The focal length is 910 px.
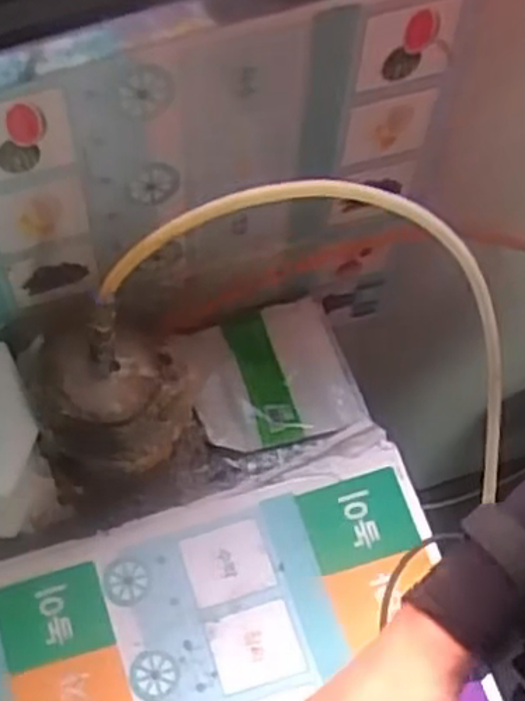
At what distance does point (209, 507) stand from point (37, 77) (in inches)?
13.92

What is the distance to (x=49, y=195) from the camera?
62.9 cm

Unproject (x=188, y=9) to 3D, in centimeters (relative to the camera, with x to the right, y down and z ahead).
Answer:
(-4.3, -18.9, 54.9)

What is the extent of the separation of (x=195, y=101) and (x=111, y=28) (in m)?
0.09

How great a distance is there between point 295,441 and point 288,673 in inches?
7.81

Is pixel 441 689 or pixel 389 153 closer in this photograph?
pixel 441 689

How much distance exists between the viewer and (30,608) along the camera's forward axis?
2.292 feet

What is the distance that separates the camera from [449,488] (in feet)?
5.16

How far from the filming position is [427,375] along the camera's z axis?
3.358 feet

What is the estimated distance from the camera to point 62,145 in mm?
602

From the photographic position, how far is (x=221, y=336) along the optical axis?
0.84m

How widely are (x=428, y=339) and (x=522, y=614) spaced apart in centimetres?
54.9

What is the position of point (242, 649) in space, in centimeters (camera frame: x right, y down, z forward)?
(-1.6, 23.6, 68.6)

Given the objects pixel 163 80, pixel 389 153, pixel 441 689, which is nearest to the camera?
pixel 441 689

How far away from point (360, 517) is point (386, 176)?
0.906 ft

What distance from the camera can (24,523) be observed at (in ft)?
2.38

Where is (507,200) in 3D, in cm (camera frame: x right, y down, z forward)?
(22.7, -13.4, 88.9)

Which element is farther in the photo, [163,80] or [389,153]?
[389,153]

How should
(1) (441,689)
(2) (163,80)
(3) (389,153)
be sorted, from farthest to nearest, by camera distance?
1. (3) (389,153)
2. (2) (163,80)
3. (1) (441,689)

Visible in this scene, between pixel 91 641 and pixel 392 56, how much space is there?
1.572 feet

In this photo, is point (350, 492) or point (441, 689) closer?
point (441, 689)

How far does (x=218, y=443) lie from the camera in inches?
29.92

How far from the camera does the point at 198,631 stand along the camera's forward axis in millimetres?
694
